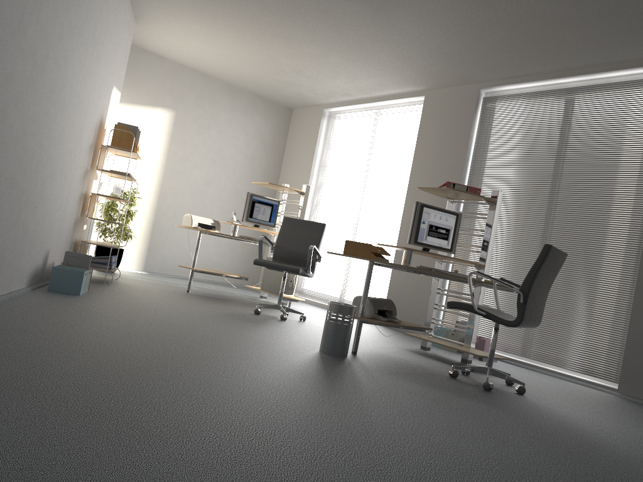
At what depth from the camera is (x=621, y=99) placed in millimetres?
5213

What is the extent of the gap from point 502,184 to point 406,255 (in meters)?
2.03

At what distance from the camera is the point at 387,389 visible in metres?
3.18

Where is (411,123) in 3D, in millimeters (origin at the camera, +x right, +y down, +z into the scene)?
(1161, -1516, 7172)

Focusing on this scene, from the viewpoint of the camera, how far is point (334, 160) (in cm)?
842

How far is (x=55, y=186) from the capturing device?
4455mm

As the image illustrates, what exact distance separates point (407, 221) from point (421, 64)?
6.08ft

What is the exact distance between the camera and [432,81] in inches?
261

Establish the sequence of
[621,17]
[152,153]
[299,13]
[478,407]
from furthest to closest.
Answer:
[152,153] → [299,13] → [621,17] → [478,407]

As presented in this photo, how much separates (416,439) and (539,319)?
6.92 ft

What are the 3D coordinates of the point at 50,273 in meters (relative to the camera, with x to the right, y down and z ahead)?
(-2.38, 0.28, 4.88)

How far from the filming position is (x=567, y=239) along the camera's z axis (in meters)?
5.38

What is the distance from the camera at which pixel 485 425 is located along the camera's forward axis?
2784mm

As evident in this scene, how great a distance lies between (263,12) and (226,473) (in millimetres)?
5008

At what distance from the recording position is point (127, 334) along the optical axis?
330cm

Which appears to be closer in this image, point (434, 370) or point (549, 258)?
point (549, 258)

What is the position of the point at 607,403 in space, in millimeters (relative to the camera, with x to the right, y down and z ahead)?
(2172, 1232, 4228)

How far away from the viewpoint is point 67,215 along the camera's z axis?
16.7ft

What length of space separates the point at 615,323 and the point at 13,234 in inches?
191

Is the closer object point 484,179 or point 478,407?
point 478,407

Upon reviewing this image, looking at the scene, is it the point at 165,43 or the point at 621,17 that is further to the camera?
the point at 165,43

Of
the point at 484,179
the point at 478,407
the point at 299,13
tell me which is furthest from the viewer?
the point at 484,179

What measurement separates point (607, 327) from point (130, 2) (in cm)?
580
